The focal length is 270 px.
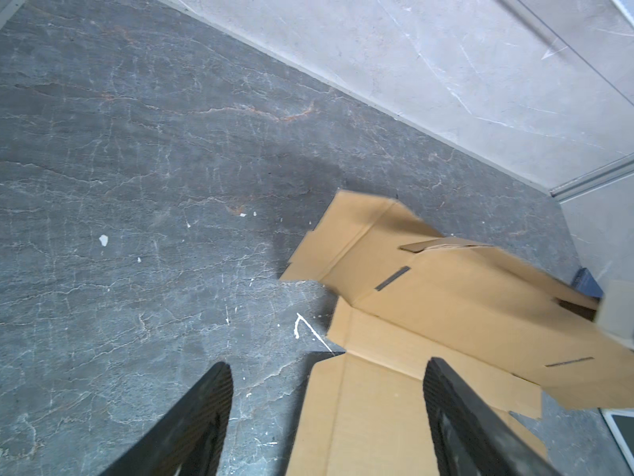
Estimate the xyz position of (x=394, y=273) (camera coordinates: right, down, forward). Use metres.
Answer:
(0.080, 0.033, 0.271)

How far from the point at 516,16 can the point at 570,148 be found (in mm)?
395

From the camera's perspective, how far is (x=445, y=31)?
403 millimetres

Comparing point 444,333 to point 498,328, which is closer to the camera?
point 498,328

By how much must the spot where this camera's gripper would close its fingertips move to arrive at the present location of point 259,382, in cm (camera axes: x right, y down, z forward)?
(-6.0, 8.7, 17.9)

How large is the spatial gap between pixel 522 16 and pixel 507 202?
0.34 m

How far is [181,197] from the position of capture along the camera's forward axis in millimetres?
300

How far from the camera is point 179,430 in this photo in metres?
0.07

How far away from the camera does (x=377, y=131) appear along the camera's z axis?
0.47m

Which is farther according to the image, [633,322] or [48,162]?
[48,162]

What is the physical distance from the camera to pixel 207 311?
275mm

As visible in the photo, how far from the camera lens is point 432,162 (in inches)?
20.30

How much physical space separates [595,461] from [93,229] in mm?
785

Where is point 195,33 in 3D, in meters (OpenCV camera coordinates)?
(-0.172, -0.272, 0.376)

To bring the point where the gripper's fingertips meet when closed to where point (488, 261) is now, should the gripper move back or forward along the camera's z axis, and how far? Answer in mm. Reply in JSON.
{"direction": "forward", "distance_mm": 129}

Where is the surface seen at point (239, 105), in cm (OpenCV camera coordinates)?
(-10.7, -17.2, 36.8)

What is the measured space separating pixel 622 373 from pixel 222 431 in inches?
18.13

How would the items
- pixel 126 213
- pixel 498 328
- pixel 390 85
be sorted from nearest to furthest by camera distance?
pixel 126 213 < pixel 498 328 < pixel 390 85

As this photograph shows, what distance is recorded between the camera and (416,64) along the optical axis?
45.2cm

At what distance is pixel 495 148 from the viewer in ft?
2.02

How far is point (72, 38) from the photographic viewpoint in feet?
1.00

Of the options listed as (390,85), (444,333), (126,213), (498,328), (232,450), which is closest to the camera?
(232,450)

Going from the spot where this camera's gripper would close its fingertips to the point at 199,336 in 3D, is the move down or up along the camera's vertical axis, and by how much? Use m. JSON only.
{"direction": "down", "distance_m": 0.041}

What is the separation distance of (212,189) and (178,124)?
0.285ft

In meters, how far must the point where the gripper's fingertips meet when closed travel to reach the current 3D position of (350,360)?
0.24

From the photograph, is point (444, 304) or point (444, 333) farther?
point (444, 333)

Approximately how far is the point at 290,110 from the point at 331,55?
0.456 ft
